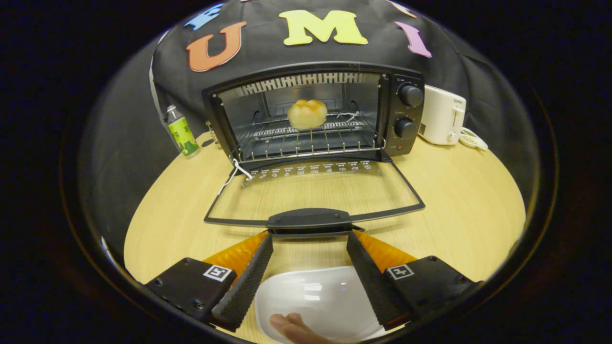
how much further back is the surface at <231, 132> compared to the door handle at pixel <308, 219>
Roughly is fine.
Answer: 7cm
Camera distance of the surface at <299, 256>? Roughly is fine.
Answer: 16cm
Let me know the depth of the surface at <336, 231>. Roughly is fine.
Answer: 15cm
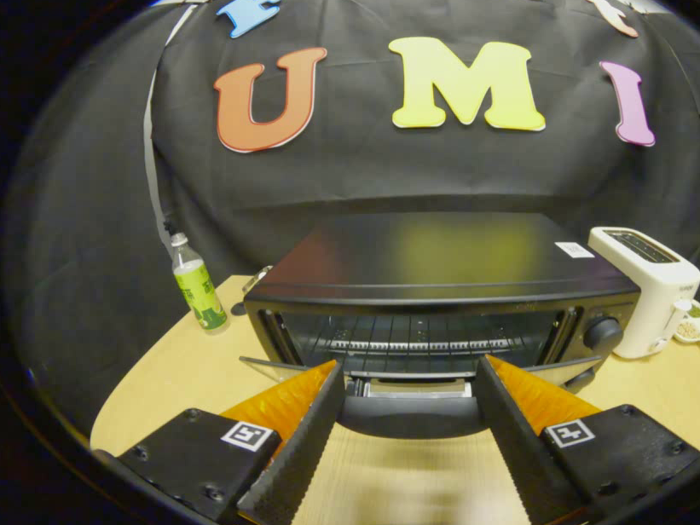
Camera distance of the green-labelled bottle at pixel <197, 285>? Roughly is fine.
Answer: 43cm
Let me know the depth of the white toaster at pixel <649, 289>. Roughly is fine.
Answer: 18cm
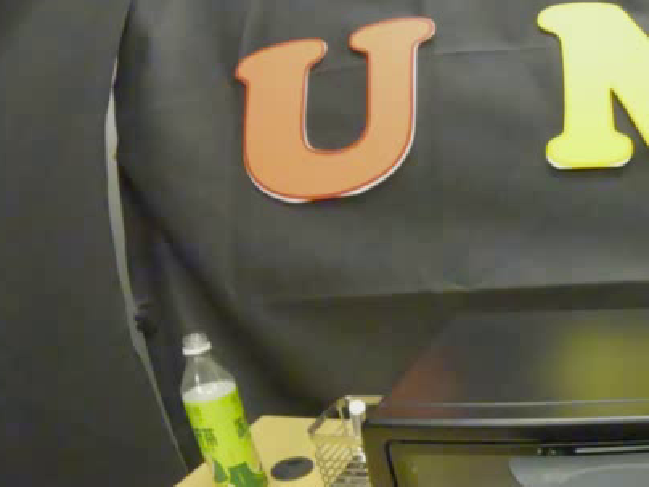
Camera distance of the small dark cap-like disc at pixel <293, 470>? Roughly is fine.
Answer: 57cm
Let me know the depth of the green label at pixel <219, 420>. Roughly is fine.
Answer: 51cm
